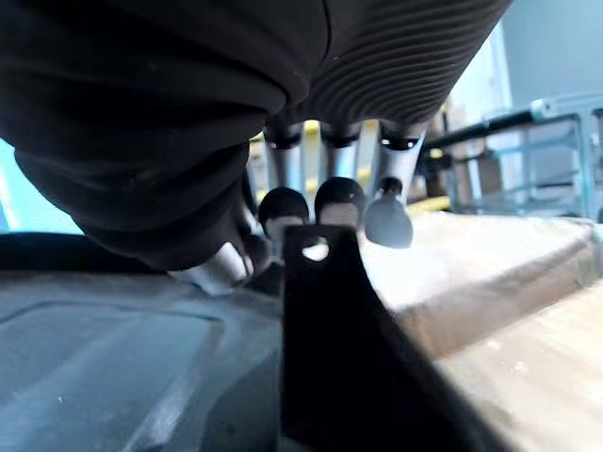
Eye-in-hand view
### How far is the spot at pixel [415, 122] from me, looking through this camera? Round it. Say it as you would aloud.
eleven centimetres

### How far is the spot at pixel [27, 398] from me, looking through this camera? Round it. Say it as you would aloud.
thirteen centimetres

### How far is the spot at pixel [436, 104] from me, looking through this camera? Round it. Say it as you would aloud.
eleven centimetres

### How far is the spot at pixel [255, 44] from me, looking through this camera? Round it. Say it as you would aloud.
five centimetres

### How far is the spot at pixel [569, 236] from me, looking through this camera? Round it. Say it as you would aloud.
fifteen centimetres

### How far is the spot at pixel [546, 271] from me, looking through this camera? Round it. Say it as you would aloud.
fourteen centimetres

